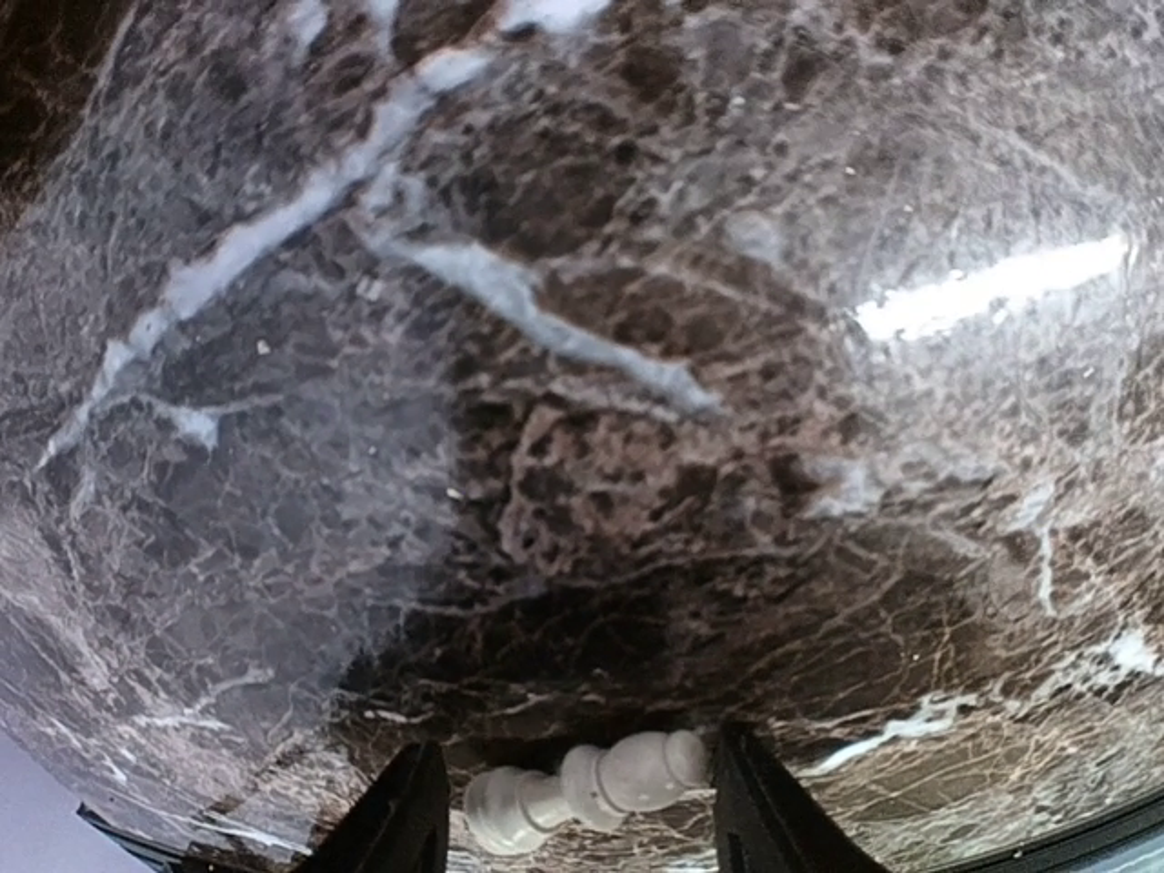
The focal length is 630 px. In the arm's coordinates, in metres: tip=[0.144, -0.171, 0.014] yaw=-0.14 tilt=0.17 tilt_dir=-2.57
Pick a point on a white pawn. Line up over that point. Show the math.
White pawn: pixel (515, 808)
Where the gripper would land: (581, 770)
Offset right in the image ≈ -0.011 m
Offset up in the image ≈ -0.010 m
Image right, in the arm's axes = (cos(yaw), sin(yaw)) = (cos(-0.14), sin(-0.14)) = (0.990, -0.140)
Image up, in the arm's axes = (-sin(yaw), cos(yaw)) = (0.140, 0.990)
Move = offset right × image right + offset up × image up = -0.011 × (0.990, -0.140) + (-0.010) × (0.140, 0.990) = (-0.012, -0.008) m
New position = tip + move = (0.144, -0.171) + (-0.012, -0.008) = (0.132, -0.179) m
Length of the move = √((-0.012)² + (-0.008)²) = 0.014 m
Already lined up (within 0.02 m)? 0.014 < 0.02, so yes
